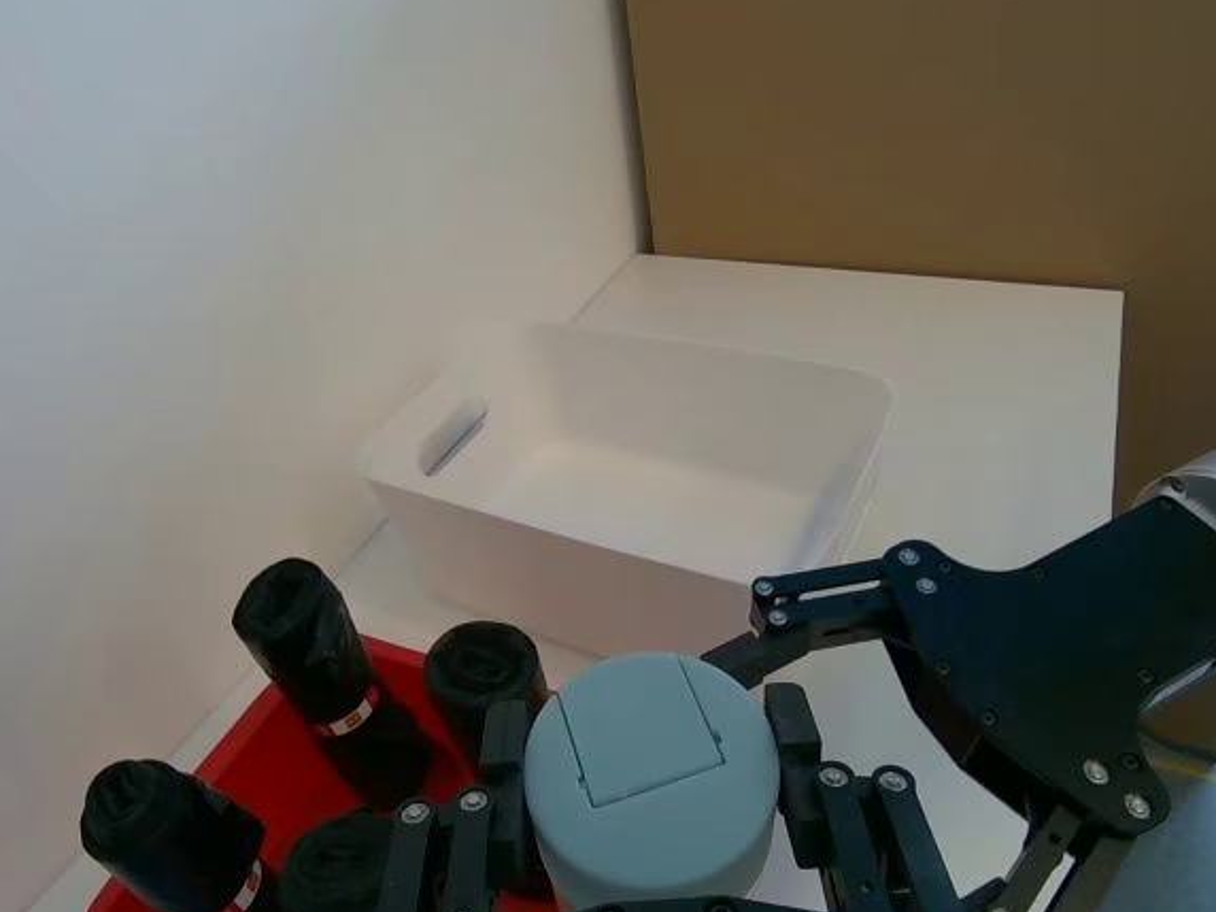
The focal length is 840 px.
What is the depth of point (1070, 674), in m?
0.204
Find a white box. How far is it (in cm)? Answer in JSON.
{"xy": [589, 485], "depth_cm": 65.3}
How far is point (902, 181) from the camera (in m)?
0.821
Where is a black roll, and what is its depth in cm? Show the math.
Position in the image: (292, 617)
Opposite edges: (299, 711), (371, 659)
Apparent size = sqrt((371 - 299)^2 + (711 - 659)^2) = 89 px
True size ≈ 3.9 cm
Distance from the camera = focal length * true size / apparent size = 840 * 3.9 / 89 = 36.8 cm
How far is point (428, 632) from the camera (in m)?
0.567
